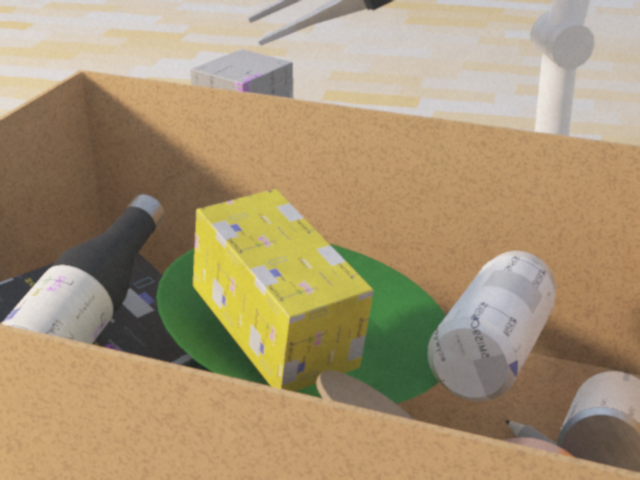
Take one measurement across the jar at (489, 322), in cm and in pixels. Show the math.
Physical size: about 6.2 cm
Endpoints: (455, 304), (532, 345)
Apparent size = sqrt((532 - 455)^2 + (345 - 304)^2) = 87 px
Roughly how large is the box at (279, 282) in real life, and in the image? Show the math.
Physical size: about 15.0 cm
Endpoints: (218, 204), (348, 371)
Apparent size = sqrt((348 - 218)^2 + (371 - 204)^2) = 212 px
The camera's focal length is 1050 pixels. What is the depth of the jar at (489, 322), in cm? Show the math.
Depth = focal length * physical size / apparent size = 1050 * 6.2 / 87 = 74.8 cm
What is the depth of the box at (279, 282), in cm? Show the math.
Depth = focal length * physical size / apparent size = 1050 * 15.0 / 212 = 74.3 cm
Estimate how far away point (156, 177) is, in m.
1.035
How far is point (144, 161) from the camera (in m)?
1.031
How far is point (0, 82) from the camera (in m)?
1.609
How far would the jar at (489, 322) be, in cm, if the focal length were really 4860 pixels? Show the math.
Depth = focal length * physical size / apparent size = 4860 * 6.2 / 87 = 346.3 cm
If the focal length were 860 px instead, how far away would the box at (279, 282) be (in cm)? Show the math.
Depth = focal length * physical size / apparent size = 860 * 15.0 / 212 = 60.8 cm
